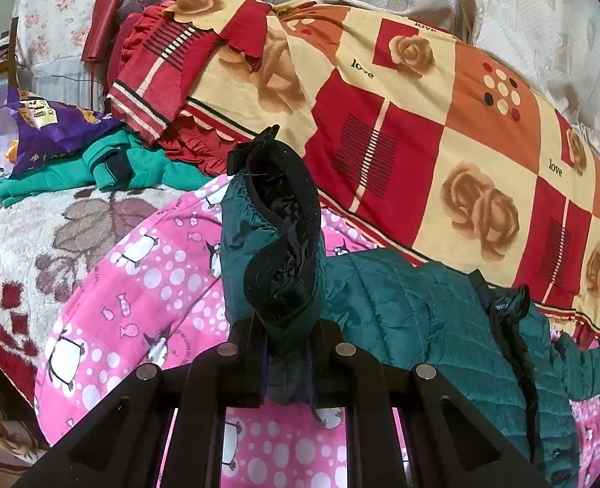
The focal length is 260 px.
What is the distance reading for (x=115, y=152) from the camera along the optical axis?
26.5cm

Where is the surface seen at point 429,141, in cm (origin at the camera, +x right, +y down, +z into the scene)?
(26.2, -20.1, 45.4)

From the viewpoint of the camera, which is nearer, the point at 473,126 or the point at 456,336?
the point at 456,336

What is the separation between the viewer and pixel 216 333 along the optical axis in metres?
0.267

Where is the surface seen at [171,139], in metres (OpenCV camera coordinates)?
(-0.176, -0.144, 0.312)

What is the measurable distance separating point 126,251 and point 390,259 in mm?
309

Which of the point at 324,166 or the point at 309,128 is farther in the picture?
the point at 324,166

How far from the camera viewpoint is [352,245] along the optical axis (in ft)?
1.563

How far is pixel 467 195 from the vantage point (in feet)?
1.449

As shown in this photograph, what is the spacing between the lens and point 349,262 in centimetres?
31.8

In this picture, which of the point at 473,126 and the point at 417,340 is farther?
the point at 473,126

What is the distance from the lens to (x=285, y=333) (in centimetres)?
8.5

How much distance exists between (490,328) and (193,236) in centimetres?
48.8

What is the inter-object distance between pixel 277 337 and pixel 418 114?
0.530 m

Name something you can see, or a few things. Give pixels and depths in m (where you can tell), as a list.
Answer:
- turquoise garment [107, 168]: 0.253 m
- purple bag [44, 125]
- floral fleece blanket [31, 239]

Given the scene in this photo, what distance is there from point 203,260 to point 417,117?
1.552 feet

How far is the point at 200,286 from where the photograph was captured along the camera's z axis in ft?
0.973

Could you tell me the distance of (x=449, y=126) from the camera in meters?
0.440
